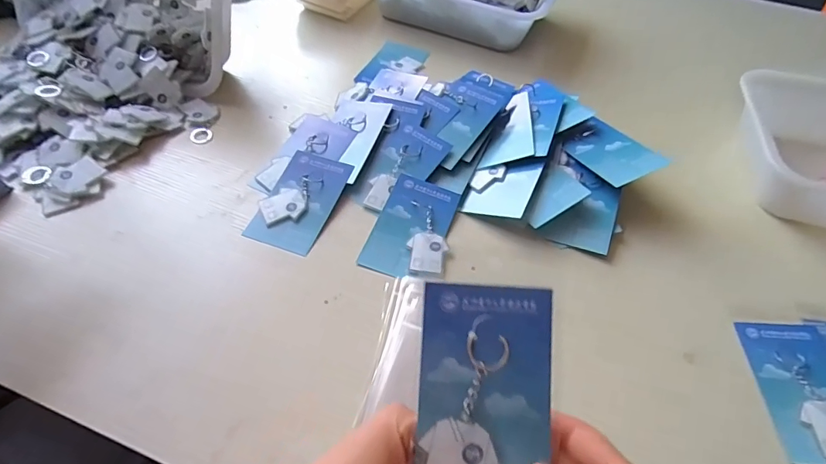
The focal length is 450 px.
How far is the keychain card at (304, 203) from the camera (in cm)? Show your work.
Endpoints: (323, 157), (273, 246)
True span ≈ 12.0 cm
Span in the image = √((323 - 273)² + (246 - 157)²) = 102 px
Depth = focal length × true span / span in the image = 450 × 12.0 / 102 = 52.9 cm
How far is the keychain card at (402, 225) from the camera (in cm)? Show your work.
Endpoints: (428, 182), (394, 277)
True span ≈ 11.4 cm
Span in the image = √((428 - 394)² + (277 - 182)²) = 101 px
Depth = focal length × true span / span in the image = 450 × 11.4 / 101 = 50.8 cm
